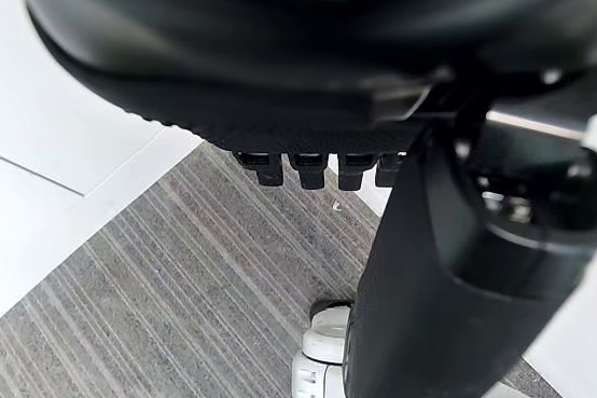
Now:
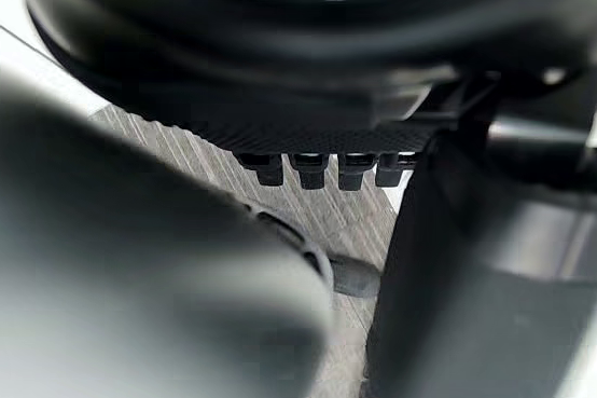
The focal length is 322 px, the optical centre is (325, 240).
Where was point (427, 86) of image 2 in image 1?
on the gripper
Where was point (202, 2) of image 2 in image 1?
on the gripper
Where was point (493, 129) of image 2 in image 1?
moved
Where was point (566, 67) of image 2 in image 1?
on the gripper
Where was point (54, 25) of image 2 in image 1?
on the gripper
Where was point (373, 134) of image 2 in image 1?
on the gripper
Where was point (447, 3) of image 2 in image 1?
on the gripper
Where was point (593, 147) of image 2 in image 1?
on the gripper
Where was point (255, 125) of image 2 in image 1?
on the gripper
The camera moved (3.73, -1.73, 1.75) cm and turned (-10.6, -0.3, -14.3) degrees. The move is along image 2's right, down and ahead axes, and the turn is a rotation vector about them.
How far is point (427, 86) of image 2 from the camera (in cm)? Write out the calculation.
In image 1: it moves with the camera, so can't triangulate
Estimated depth: about 5.0 cm
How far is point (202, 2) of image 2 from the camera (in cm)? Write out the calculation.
In image 1: it moves with the camera, so can't triangulate
Estimated depth: about 4.3 cm
